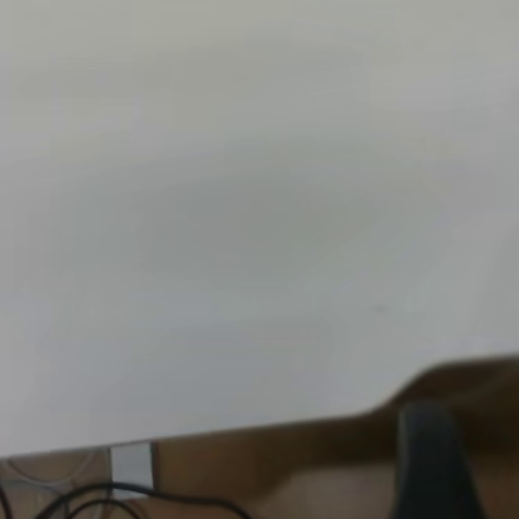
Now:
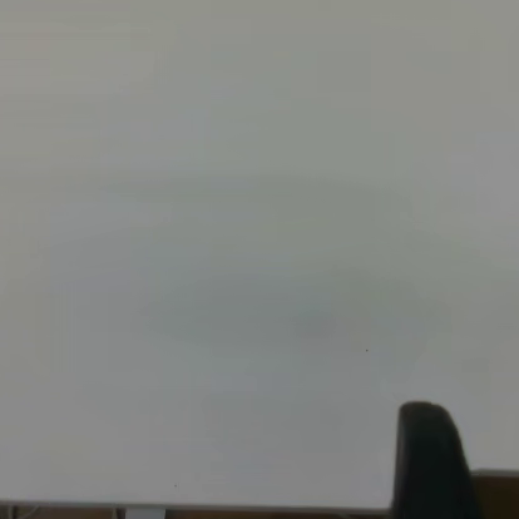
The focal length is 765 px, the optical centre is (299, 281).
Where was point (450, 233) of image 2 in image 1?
[389, 125]
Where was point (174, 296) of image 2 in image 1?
[107, 231]
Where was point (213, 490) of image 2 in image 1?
[178, 425]
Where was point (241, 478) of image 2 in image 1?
[205, 409]
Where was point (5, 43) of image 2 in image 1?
out of view
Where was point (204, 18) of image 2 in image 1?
out of view
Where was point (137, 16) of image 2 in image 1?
out of view
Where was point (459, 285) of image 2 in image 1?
[404, 179]
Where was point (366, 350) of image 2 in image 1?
[316, 261]
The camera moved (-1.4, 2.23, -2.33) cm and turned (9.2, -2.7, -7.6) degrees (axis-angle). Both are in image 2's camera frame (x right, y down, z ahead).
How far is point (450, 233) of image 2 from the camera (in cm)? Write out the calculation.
In image 1: (389, 125)
Lens distortion: small
Corrected for the turn = (389, 125) rotated by (-9.2, 2.7, 7.6) degrees = (435, 264)
Disparity in y = 264 - 233 = 31 px
Pixels from centre = 264 - 281 = -17 px
Depth = (focal length × move down - pixels from centre × move ahead) / disparity = (765 × 2.23 - (-17) × (-2.33)) / 31 = (1705.95 - 39.61) / 31 = 1666.34 / 31 = 53.8 cm
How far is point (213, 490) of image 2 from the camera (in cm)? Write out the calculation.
In image 1: (178, 425)
Lens distortion: small
Corrected for the turn = (178, 425) rotated by (-9.2, 2.7, 7.6) degrees = (183, 540)
Disparity in y = 540 - 490 = 50 px
Pixels from centre = 540 - 281 = 259 px
Depth = (focal length × move down - pixels from centre × move ahead) / disparity = (765 × 2.23 - 259 × (-2.33)) / 50 = (1705.95 - (-603.47)) / 50 = 2309.42 / 50 = 46.2 cm
